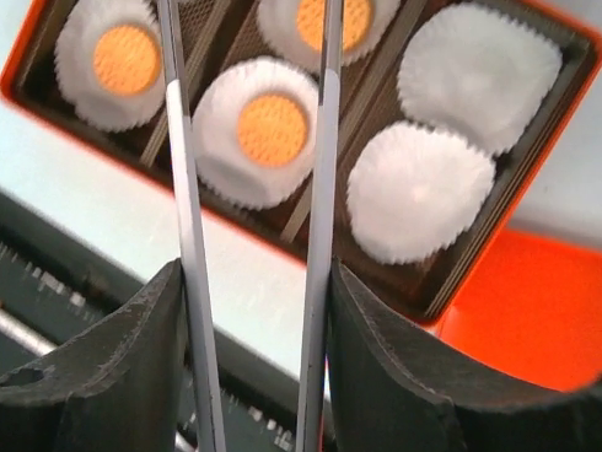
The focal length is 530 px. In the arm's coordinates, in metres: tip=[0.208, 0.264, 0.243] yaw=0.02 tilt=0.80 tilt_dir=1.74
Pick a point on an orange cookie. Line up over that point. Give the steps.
Orange cookie: pixel (270, 124)
Going straight down, the gripper lands at: (305, 210)
Error right in the picture ≈ -0.025 m
Error up in the picture ≈ 0.056 m
Picture right, in the arm's axes = (cos(yaw), sin(yaw)) = (cos(0.02), sin(0.02)) = (1.000, 0.020)
Picture up, in the arm's axes = (-sin(yaw), cos(yaw)) = (-0.020, 1.000)
Move = error right × picture right + error up × picture up = -0.025 × (1.000, 0.020) + 0.056 × (-0.020, 1.000) = (-0.026, 0.056) m
Target = tip + move = (0.208, 0.264) + (-0.026, 0.056) = (0.182, 0.320) m
Length of the move = √((-0.026)² + 0.056²) = 0.062 m
Lined up before moving (within 0.02 m)? 0.062 ≥ 0.02, so no
